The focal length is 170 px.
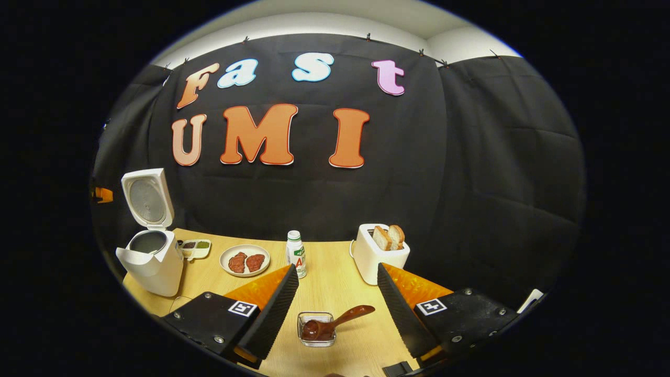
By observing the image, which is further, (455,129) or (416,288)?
(455,129)

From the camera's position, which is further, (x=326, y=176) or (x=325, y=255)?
(x=326, y=176)

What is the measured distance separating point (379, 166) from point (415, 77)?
671 millimetres

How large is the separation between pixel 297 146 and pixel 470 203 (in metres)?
0.842

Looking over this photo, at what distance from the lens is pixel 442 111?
73.7 cm

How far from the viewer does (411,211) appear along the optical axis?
82.2cm

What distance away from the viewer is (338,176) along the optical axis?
0.739 m

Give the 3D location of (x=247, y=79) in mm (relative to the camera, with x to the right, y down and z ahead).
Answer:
(-413, -598, 533)

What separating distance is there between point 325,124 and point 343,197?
1.234 ft

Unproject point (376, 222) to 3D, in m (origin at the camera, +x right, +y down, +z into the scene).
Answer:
(0.211, 0.179, 0.842)

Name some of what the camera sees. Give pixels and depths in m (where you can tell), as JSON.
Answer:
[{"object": "toaster", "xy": [380, 252], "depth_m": 0.402}, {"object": "bottle", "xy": [297, 254], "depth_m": 0.444}, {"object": "wooden spoon", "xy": [335, 323]}, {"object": "wire chopstick holder", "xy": [315, 329]}]

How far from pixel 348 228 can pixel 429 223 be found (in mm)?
466

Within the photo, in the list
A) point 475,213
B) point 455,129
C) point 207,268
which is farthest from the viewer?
point 455,129

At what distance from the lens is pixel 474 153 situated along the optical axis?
581 millimetres

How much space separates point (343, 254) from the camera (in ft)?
2.078

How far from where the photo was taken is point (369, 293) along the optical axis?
41.2cm

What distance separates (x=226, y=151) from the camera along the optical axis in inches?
24.47

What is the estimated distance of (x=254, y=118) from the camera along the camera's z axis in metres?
0.604
